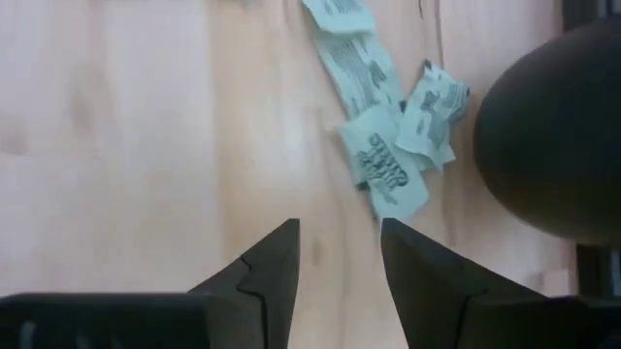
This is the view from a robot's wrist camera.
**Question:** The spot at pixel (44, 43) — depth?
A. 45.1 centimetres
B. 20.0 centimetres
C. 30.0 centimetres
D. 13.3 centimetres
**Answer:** D. 13.3 centimetres

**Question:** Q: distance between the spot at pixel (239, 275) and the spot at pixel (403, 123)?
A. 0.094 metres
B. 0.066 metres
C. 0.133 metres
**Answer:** C. 0.133 metres

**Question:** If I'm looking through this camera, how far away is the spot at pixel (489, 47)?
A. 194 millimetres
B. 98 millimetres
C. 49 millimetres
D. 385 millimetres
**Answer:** A. 194 millimetres

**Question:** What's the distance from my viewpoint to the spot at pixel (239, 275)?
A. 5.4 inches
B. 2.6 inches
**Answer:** B. 2.6 inches

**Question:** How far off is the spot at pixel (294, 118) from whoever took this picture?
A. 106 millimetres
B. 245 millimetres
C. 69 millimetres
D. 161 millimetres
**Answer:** D. 161 millimetres

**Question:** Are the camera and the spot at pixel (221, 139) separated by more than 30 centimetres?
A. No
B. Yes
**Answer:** A. No

